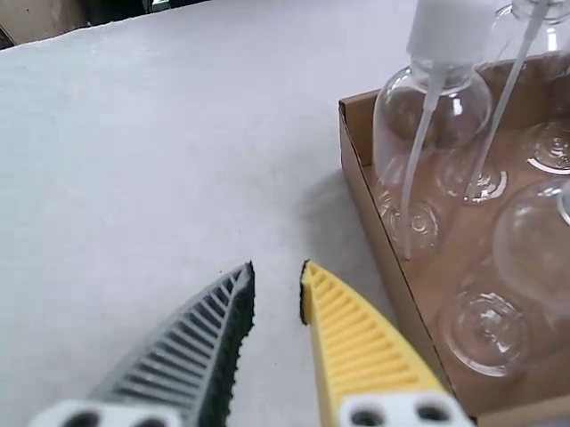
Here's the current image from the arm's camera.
**Question:** Taking point column 447, row 60 as the reference, how far behind it is point column 289, row 83 in depth in meters? Leave out the unit.
**Answer:** 0.189

**Question:** depth check: the capped bottle at column 432, row 99 vs point column 293, row 406, which is farther
**Answer:** point column 293, row 406

**Question:** Is point column 36, row 178 at a shallower depth than point column 11, row 315?
**Answer:** No.

**Question:** is the camera less than 0.4 metres away from point column 36, row 268
**Answer:** Yes.

